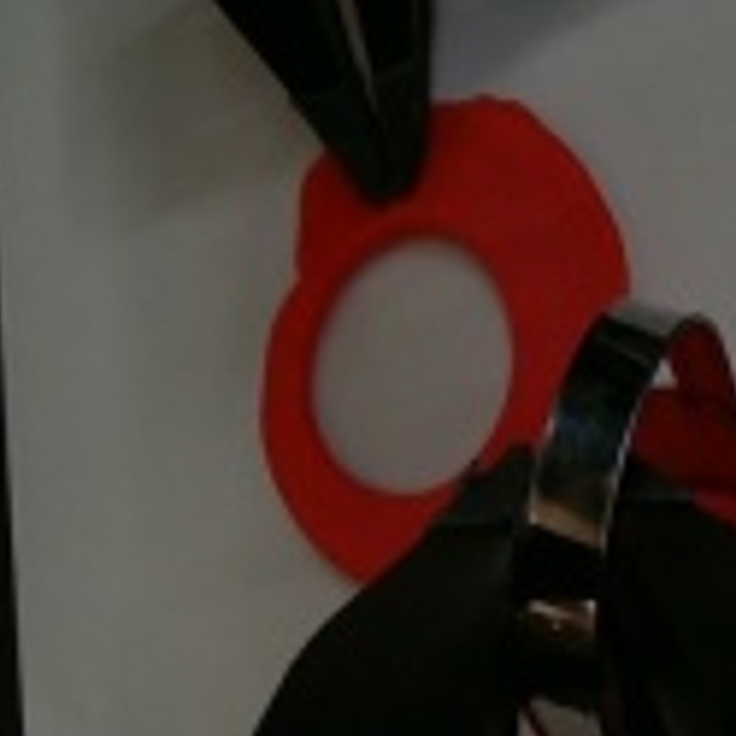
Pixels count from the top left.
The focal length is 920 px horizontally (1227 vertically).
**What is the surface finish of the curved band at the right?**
Shiny and reflective

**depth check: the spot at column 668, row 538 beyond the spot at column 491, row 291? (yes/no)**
no

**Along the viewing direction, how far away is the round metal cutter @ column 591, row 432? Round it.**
10 centimetres

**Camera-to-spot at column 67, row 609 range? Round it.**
24 centimetres

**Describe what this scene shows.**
A flat red piece with a large oval hole lies on a pale surface. Black gripper parts reach in from the top and the lower right, and a shiny curved metal band is at the lower right. The picture is dim and blurry.

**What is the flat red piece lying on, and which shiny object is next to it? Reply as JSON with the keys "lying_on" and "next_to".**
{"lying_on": "pale surface", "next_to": "curved metal band"}

